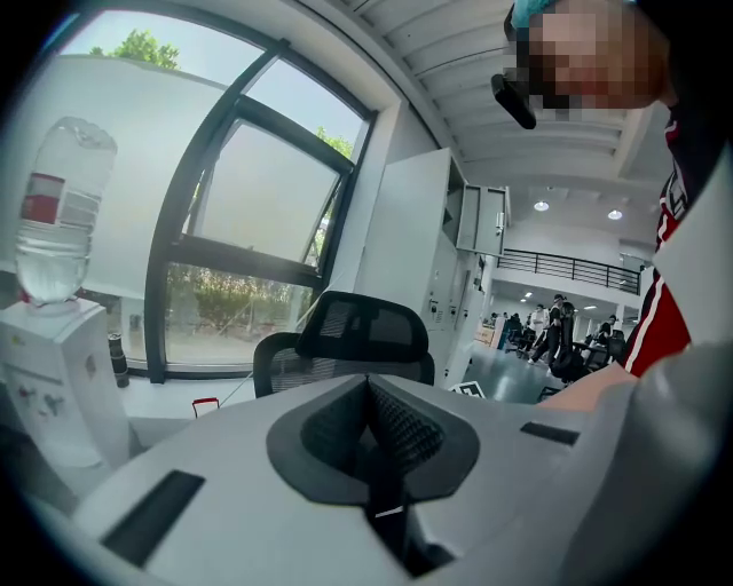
### How far into the scene is the chair at [344, 342], counting from the camera? Give it in centimetres. A rough figure will do. Say it as you would aloud.
Forty-three centimetres

### Which is further off, the point at [490, 330] or the point at [328, 227]?
The point at [490, 330]

### Distance, the point at [299, 313] to the chair at [344, 342]? Give it in centimetres. A rough figure will do. Say it as you would aloud.
Ninety-three centimetres

### From the point at [507, 181], how far is the point at [452, 223]? Give it in centimetres. A rough figure will do. Say it as you would aloud.
One hundred sixty-seven centimetres

### Estimate depth: the point at [521, 337]. Give it in centimetres. A rough figure will do. Say it as you would aloud.
Three hundred seventy-eight centimetres

